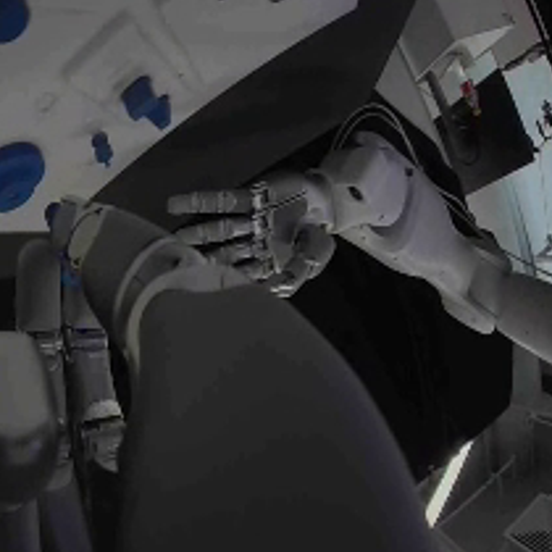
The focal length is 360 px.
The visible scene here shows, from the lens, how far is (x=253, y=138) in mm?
521

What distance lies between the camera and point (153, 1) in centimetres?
18.2

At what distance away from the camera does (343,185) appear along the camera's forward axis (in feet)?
1.308

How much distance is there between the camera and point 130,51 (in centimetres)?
20.4

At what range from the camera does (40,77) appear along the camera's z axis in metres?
0.167

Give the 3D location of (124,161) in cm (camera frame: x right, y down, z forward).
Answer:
(-14.9, -9.9, 34.0)

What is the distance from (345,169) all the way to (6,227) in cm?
35.9

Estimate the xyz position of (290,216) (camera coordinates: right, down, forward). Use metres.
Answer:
(0.016, -0.050, 0.387)

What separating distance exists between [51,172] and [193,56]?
5.60 inches

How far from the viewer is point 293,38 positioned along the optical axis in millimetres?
315

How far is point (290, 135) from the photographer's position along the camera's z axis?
0.612m

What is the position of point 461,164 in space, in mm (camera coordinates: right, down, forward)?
(925, -452, 1694)

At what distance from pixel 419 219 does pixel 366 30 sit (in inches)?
7.46

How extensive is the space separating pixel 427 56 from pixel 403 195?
1.336 metres

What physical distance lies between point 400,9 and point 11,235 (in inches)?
18.86

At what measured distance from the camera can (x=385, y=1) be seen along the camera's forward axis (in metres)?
0.347

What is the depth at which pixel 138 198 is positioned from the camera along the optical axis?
454mm
